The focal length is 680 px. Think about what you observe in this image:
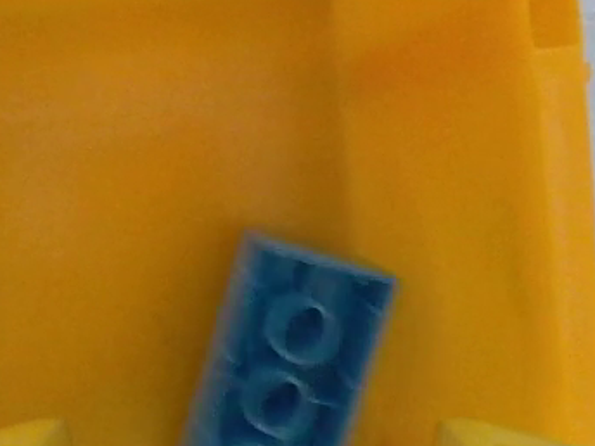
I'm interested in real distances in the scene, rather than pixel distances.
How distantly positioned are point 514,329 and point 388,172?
49 millimetres

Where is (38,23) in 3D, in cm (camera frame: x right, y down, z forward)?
(-5.7, -4.4, 14.3)

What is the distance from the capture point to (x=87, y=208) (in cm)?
15.1

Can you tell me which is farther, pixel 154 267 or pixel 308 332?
pixel 154 267

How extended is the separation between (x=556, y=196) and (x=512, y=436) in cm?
3.1

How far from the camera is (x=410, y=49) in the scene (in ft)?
0.395

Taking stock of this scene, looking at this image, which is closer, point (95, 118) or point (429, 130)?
point (429, 130)

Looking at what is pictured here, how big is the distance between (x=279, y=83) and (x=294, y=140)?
1.4 centimetres

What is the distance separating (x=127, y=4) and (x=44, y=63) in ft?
0.075

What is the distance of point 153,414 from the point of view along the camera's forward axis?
0.521 feet

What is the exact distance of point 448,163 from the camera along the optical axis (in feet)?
0.370

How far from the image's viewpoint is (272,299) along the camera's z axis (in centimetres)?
13.0

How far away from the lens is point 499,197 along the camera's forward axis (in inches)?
3.92

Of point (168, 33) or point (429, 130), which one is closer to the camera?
point (429, 130)

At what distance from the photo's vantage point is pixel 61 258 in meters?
0.151

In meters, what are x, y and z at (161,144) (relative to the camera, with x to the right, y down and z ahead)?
(-0.031, -0.018, 0.154)

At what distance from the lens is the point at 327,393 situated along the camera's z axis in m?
0.131

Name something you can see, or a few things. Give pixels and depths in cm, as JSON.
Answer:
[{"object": "orange bin", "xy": [448, 127], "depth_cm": 11.1}, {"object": "blue brick", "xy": [284, 393], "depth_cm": 13.0}]
